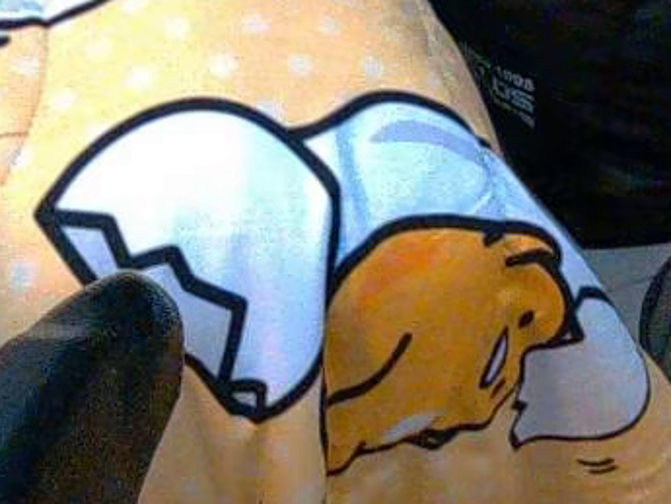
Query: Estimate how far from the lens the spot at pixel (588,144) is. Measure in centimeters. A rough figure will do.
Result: I'd say 94 cm.
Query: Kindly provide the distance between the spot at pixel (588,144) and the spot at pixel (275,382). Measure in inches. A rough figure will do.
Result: ~30 in
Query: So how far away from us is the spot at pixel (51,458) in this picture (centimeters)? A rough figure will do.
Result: About 7 cm from the camera.
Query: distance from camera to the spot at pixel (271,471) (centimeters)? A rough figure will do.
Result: 28 cm from the camera.
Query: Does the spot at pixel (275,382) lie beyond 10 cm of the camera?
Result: yep
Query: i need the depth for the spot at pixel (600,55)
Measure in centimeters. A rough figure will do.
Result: Maybe 87 cm.
